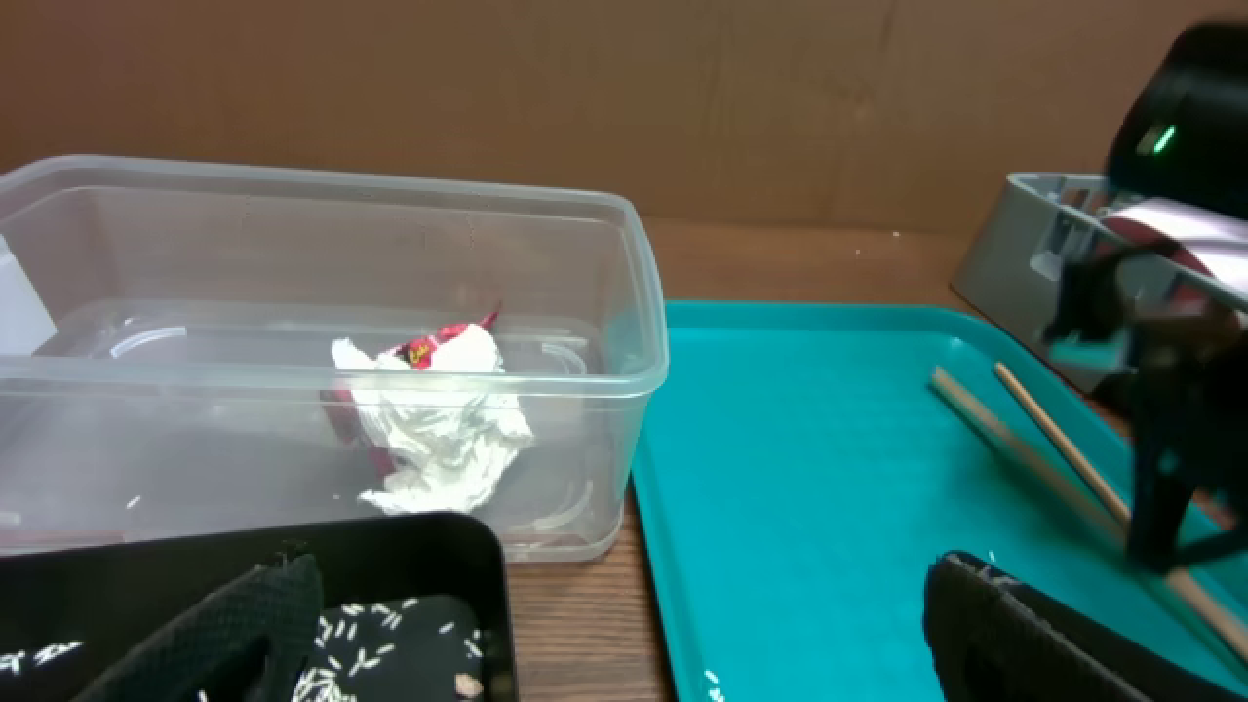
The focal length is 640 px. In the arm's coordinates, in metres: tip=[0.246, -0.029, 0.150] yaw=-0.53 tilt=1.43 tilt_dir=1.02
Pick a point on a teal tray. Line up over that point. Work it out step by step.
Teal tray: pixel (816, 478)
Where the gripper would land: below the image
Gap right in the image ≈ 0.124 m
Gap up in the image ≈ 0.186 m
Image right, in the arm's axes = (cos(yaw), sin(yaw)) = (cos(-0.53), sin(-0.53)) = (0.863, -0.506)
Image up, in the arm's axes = (-sin(yaw), cos(yaw)) = (0.506, 0.863)
Move = gap right × image right + gap up × image up = 0.124 × (0.863, -0.506) + 0.186 × (0.506, 0.863) = (0.201, 0.098) m
New position = tip + move = (0.246, -0.029) + (0.201, 0.098) = (0.447, 0.069) m
Length of the move = √(0.201² + 0.098²) = 0.224 m
Lined up to begin with (within 0.02 m)? 0.224 ≥ 0.02, so no
